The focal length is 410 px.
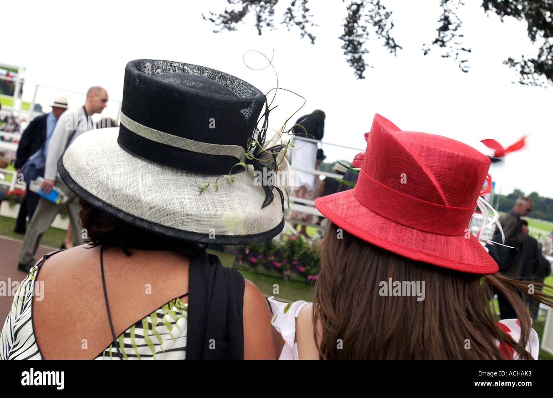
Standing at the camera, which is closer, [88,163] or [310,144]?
[88,163]

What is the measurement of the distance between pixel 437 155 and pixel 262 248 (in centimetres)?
492

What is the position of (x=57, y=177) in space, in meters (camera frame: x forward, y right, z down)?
(4.59, -2.45, -0.24)

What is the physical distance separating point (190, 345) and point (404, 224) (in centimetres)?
76

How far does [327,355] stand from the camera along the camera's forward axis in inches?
50.3

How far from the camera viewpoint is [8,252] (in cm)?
535

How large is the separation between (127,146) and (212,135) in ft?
1.07

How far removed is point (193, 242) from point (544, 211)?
20.4ft

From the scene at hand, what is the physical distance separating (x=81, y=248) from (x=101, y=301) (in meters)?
0.25

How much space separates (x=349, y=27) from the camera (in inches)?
157

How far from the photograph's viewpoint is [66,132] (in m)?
4.43

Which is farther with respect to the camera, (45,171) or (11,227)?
(11,227)

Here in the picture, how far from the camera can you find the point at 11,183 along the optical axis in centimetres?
741

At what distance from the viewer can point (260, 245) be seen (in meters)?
6.05

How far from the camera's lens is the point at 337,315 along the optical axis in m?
1.28

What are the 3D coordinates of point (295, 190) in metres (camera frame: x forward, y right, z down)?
(6.82, 0.32, -0.13)

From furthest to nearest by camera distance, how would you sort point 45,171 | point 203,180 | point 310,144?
1. point 310,144
2. point 45,171
3. point 203,180

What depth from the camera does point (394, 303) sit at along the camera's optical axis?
1.21m

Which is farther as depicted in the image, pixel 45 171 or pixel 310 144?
pixel 310 144

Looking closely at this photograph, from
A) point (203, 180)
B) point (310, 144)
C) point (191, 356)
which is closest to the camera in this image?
point (191, 356)

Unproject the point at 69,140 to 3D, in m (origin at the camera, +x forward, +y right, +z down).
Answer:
(4.56, -2.30, -0.65)

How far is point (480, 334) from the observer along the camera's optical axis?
124cm

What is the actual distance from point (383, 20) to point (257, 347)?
3496 mm
